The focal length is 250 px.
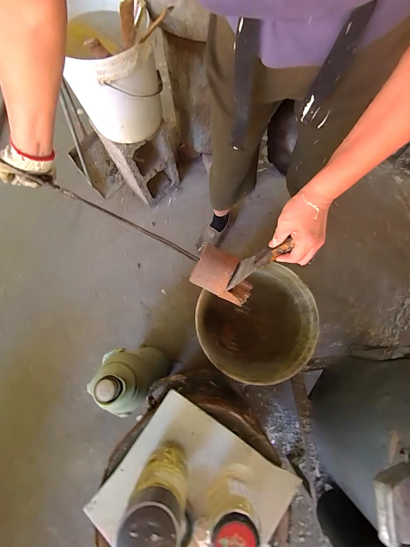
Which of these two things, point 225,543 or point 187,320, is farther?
point 187,320

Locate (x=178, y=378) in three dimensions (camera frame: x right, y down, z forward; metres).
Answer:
(-0.062, 0.252, 0.620)

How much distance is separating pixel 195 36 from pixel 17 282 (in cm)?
114.1

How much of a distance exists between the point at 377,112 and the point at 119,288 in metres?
1.015

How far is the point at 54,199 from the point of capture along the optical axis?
116.9 centimetres

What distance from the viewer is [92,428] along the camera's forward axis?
3.149 ft

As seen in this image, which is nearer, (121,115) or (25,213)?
(121,115)

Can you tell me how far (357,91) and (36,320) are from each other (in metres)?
1.307

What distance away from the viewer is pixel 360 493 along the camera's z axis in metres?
0.474

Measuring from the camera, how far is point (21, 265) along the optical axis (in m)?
1.143

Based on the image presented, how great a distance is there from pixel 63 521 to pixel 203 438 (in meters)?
0.779

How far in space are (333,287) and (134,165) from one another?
0.975 metres

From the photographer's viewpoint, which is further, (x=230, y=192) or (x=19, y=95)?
(x=230, y=192)

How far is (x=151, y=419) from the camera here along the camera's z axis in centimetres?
52.0

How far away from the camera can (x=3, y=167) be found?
1.563 feet

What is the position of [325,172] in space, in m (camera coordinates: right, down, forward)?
(0.162, -0.136, 0.321)

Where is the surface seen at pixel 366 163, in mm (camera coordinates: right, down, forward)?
(196, -134, 287)

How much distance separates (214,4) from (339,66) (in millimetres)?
206

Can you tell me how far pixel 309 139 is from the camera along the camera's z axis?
610mm

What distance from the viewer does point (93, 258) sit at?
1.119 m

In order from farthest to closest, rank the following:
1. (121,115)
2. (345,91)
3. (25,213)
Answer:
(25,213) > (121,115) > (345,91)

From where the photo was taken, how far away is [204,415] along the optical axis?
517 millimetres

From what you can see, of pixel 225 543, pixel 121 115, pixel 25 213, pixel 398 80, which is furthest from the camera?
pixel 25 213
